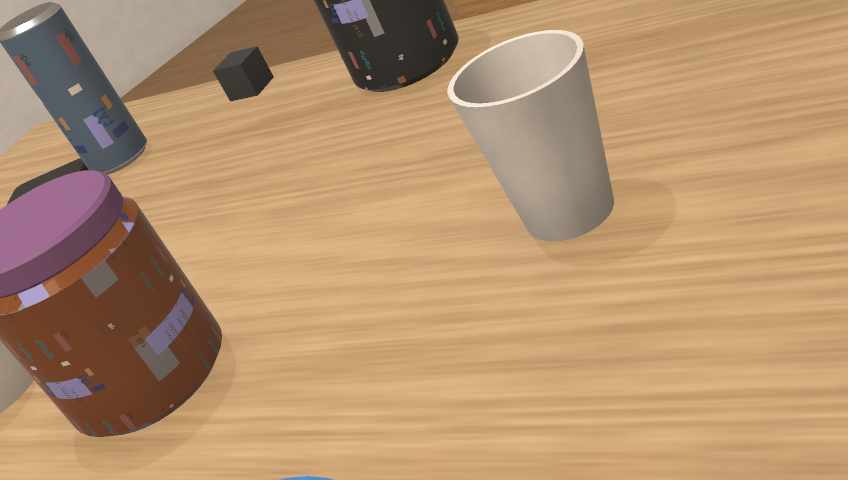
- I want to know how far the cup at [539, 131] is from the camera.
A. 20.2 cm
B. 28.9 cm
C. 41.5 cm
- C
- between the jar at [100, 306] and the can at [73, 87] which is further from camera
A. the jar
B. the can
- B
- distance camera the cube at [243, 74]
A. 77.5 cm
B. 147.0 cm
- A
- Can you tell how far pixel [55, 412] is from the camera?
A. 51.4 cm
B. 103.8 cm
C. 25.5 cm
- A
- Can you tell how far pixel [42, 29] is from the camera?
A. 35.3 cm
B. 70.7 cm
C. 141.4 cm
D. 282.7 cm
- B
- Let me know the depth of pixel [98, 369].
A. 96.1 cm
B. 44.1 cm
- B
- I need to know which is nearer the camera, pixel [213, 366] or pixel [681, 435].
A. pixel [681, 435]
B. pixel [213, 366]
- A
